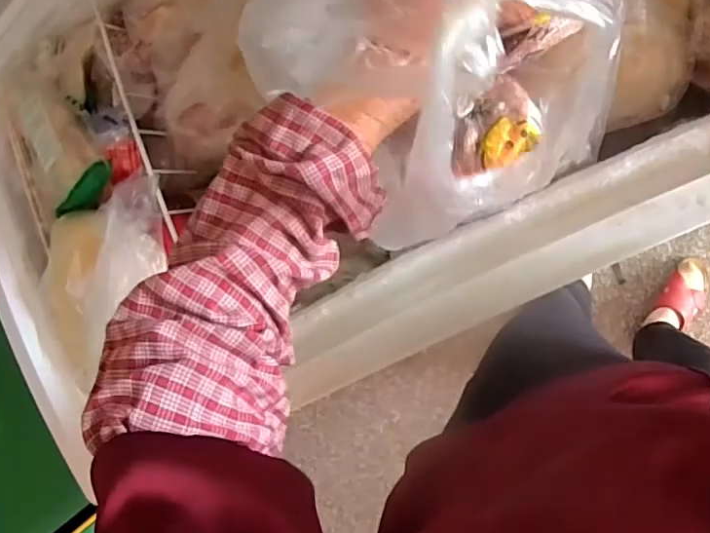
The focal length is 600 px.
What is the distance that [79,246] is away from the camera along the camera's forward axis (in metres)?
0.62

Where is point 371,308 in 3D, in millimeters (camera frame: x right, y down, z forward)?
(14, 35, 507)

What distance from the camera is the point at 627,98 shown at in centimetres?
45.9

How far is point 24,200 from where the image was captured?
0.70 m

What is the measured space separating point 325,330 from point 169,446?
26.5cm

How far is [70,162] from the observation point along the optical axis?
0.62 metres

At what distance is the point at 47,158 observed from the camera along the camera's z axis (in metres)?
0.63

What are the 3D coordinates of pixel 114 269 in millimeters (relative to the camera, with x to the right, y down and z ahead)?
(-260, -5, 608)

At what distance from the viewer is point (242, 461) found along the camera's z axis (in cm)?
28.7

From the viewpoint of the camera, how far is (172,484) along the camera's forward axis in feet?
0.83

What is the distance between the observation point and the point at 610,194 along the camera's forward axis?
430 millimetres

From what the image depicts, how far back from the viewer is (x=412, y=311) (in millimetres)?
486

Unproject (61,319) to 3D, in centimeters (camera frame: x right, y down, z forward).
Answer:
(-39.0, 5.1, 72.1)
